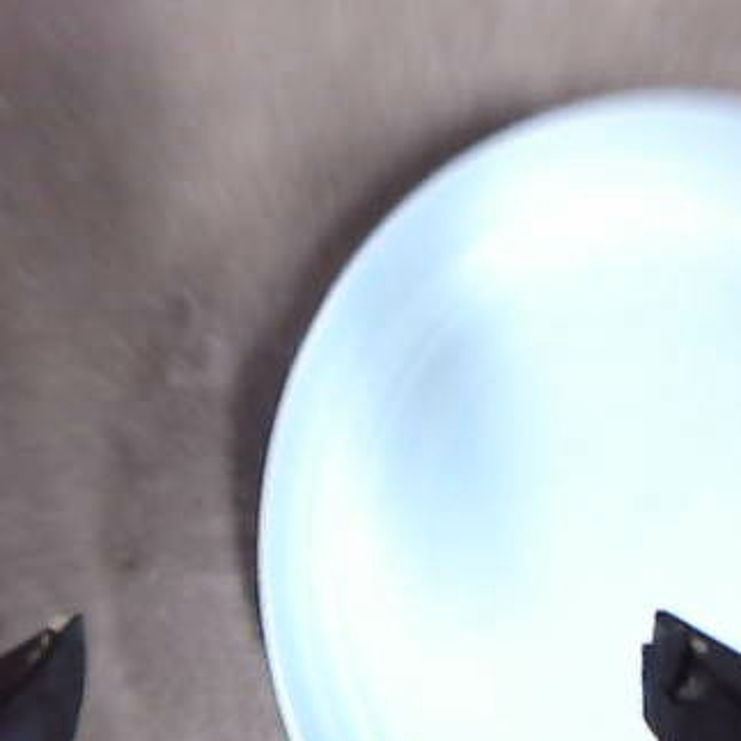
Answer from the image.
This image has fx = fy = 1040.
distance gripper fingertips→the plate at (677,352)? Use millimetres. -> Measured at the fingertips, my distance to the plate at (677,352) is 151 millimetres.
